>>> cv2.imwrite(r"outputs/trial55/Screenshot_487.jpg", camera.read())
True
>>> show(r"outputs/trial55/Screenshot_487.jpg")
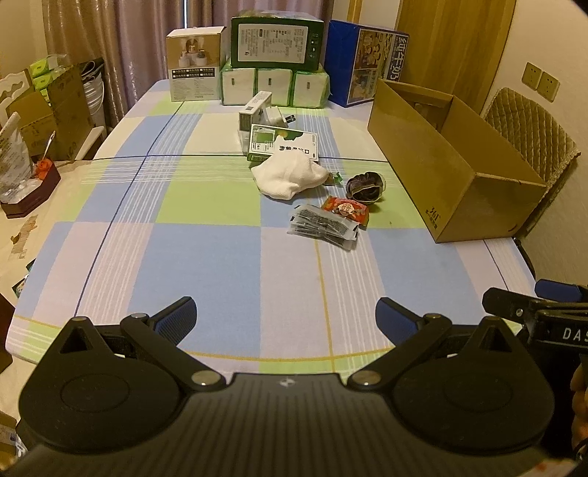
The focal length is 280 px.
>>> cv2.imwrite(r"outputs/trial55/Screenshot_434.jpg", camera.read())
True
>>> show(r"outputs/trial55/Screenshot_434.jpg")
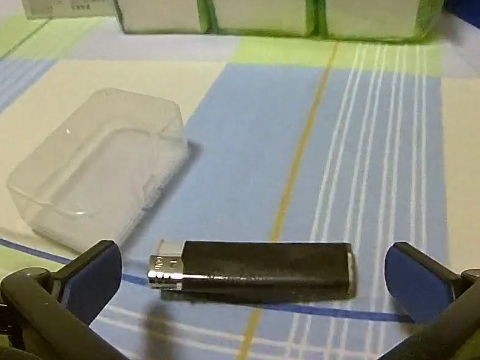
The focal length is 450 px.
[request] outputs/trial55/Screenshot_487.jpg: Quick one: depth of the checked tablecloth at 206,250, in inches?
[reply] Approx. 12.9 in
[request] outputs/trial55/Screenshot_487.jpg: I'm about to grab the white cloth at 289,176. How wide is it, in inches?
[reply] Approx. 3.5 in
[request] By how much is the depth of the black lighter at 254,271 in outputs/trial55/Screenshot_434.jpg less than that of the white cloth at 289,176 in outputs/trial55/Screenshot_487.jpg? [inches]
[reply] 8.5 in
